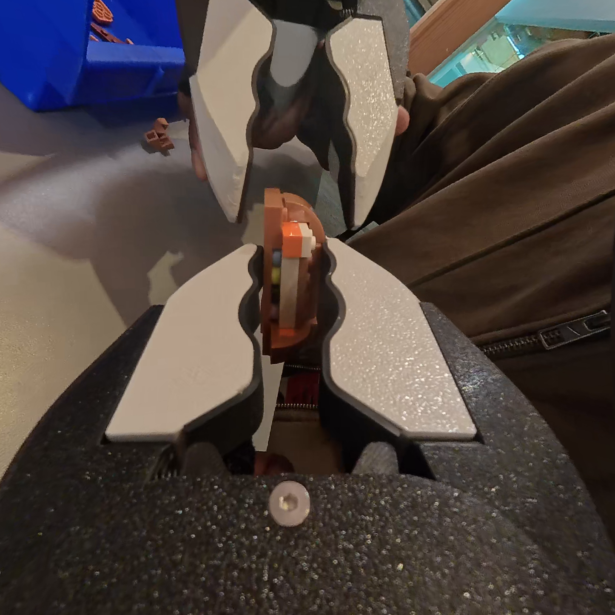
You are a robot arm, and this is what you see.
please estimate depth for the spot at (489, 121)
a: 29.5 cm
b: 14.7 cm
a
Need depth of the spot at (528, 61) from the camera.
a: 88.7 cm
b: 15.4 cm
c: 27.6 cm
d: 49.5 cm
c
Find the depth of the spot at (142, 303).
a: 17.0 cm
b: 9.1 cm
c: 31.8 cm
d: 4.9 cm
a
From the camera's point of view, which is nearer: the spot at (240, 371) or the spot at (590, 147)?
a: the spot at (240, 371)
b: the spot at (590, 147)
a
